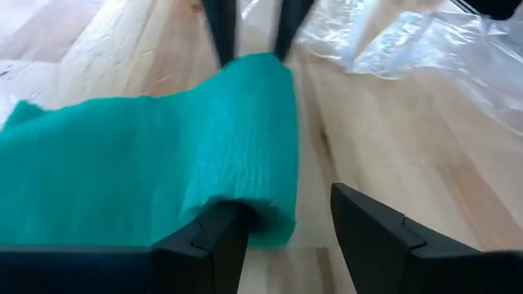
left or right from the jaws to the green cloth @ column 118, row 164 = left
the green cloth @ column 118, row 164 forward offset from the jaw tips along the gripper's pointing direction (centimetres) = 2
